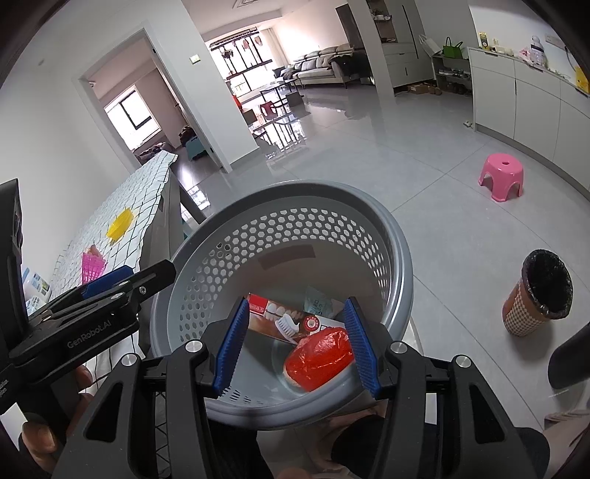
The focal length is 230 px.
Question: Where in the image can you see a red plastic wrapper?
Answer: (319, 357)

Question: Between the spot at (459, 204) and the spot at (314, 327), what's the distance? Use a full sentence.
Answer: The real-world distance between the spot at (459, 204) and the spot at (314, 327) is approximately 118.0 cm.

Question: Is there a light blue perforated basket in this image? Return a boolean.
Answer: False

